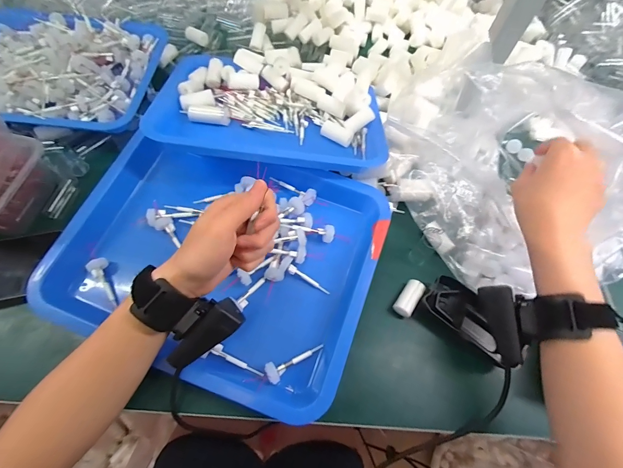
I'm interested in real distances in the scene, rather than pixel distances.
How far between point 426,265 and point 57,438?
0.396m

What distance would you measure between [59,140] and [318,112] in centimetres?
35.7

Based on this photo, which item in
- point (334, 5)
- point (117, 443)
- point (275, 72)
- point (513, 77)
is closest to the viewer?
point (513, 77)

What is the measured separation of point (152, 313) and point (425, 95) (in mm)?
437

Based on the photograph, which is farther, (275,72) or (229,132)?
(275,72)

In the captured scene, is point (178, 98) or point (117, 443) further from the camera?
point (117, 443)

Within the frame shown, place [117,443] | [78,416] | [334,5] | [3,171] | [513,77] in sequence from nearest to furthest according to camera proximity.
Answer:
1. [78,416]
2. [513,77]
3. [3,171]
4. [334,5]
5. [117,443]

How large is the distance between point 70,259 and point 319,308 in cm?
27.9

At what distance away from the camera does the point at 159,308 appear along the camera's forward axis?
0.259 m

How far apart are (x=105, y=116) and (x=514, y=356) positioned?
55.5 centimetres

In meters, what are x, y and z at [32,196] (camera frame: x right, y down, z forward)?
(-0.351, -0.047, 0.403)

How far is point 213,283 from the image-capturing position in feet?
0.955

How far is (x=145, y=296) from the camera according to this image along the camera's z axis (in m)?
0.259

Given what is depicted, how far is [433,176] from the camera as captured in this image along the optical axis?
15.71 inches

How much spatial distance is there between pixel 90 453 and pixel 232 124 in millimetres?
748

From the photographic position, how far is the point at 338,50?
55.4cm

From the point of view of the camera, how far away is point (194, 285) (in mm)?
271

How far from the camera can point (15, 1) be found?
1.734 ft

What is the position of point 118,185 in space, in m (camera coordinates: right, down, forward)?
(-0.232, -0.058, 0.387)

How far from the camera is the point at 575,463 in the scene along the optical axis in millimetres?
234

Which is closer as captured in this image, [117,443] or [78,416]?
[78,416]

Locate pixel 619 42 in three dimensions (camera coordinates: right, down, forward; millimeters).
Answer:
(531, -331, 554)

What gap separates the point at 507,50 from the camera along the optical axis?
39.4cm
